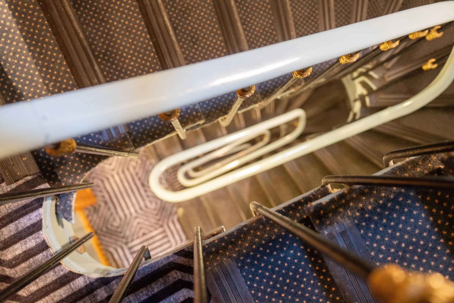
<question>Which is farther out, the spot at pixel (340, 213) or the spot at pixel (253, 62)?
1: the spot at pixel (253, 62)
2: the spot at pixel (340, 213)</question>
<answer>2</answer>
<question>Which lies at a shorter distance from the camera: the spot at pixel (376, 212) or the black metal baluster at (316, 240)?
1: the black metal baluster at (316, 240)
2: the spot at pixel (376, 212)</question>
<answer>1</answer>
<question>Quick one: depth of the spot at pixel (59, 116)?
1: 78.7 centimetres
2: 167.1 centimetres
3: 37.1 centimetres
4: 354.6 centimetres</question>
<answer>1</answer>
<question>Not the pixel distance, the real one: how far is the spot at pixel (253, 62) from the black metal baluster at (316, 240)?
1: 85.8 centimetres
2: 55.3 centimetres</question>
<answer>2</answer>
<question>distance the spot at pixel (340, 213) and the spot at pixel (376, 212)
1: 14.6 centimetres
2: 23.2 centimetres</question>
<answer>1</answer>
